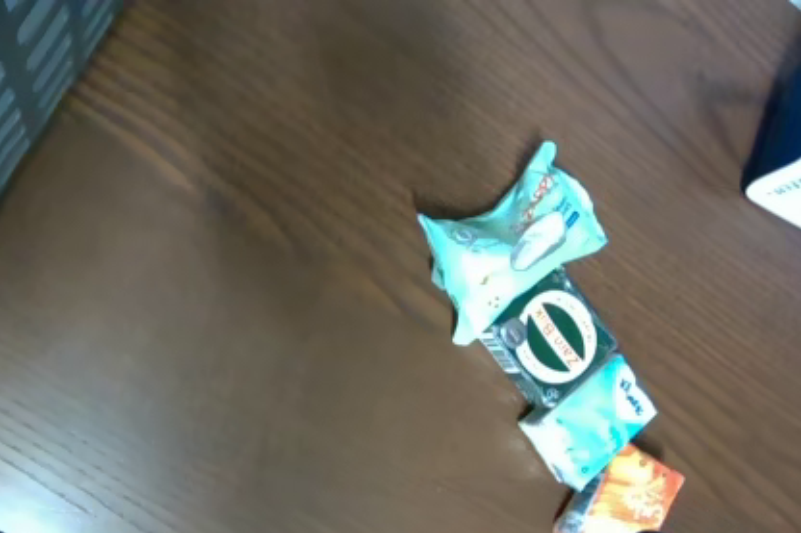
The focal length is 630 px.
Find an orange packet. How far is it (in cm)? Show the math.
Location: (620, 505)
Opposite edges: (586, 487), (657, 529)
Size in pixels = sqrt((657 - 586)**2 + (529 - 487)**2) = 82 px
Physical size ~ 5.1 cm
Depth = focal length * physical size / size in pixels = 630 * 5.1 / 82 = 39.2 cm
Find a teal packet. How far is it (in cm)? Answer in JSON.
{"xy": [511, 239], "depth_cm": 35.8}
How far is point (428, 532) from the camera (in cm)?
38.2
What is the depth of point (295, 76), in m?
0.362
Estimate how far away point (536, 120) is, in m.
0.400
